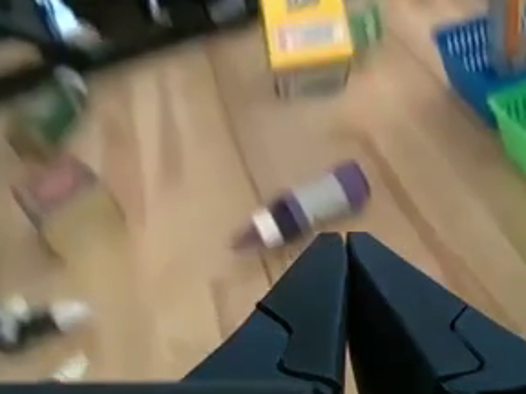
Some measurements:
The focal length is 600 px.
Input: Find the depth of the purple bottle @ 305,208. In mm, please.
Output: 464 mm, roughly.
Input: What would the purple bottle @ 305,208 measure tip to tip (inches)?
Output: Around 4.7 in long.
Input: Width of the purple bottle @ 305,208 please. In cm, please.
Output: roughly 3.6 cm
